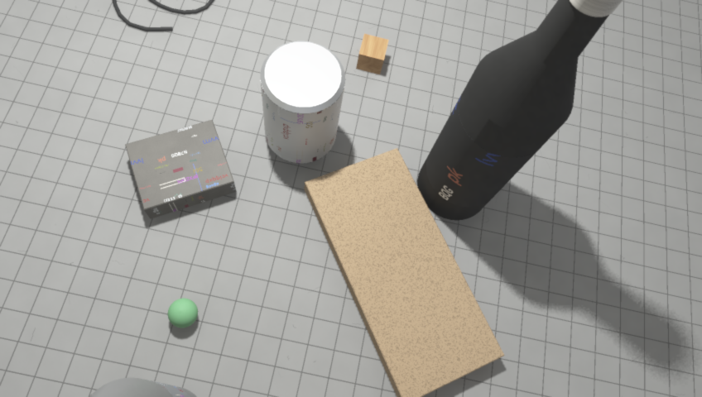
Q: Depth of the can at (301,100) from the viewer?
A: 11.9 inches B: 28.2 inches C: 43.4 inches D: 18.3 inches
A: D
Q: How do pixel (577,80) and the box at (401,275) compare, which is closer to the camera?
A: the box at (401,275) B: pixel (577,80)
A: A
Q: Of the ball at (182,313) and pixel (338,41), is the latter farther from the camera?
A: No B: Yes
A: B
